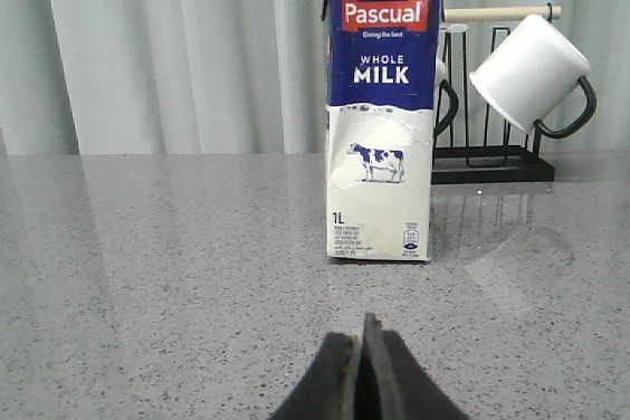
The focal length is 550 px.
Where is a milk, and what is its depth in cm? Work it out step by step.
Position in the image: (380, 134)
Opposite edges: (326, 132), (433, 130)
Apparent span = sqrt((433 - 326)^2 + (132 - 130)^2) = 107 px
Physical span: about 7.2 cm
Distance from the camera = focal length * physical span / apparent span = 550 * 7.2 / 107 = 37.0 cm
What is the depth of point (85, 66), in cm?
75.2
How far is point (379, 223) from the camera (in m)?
0.388
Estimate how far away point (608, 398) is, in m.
0.254
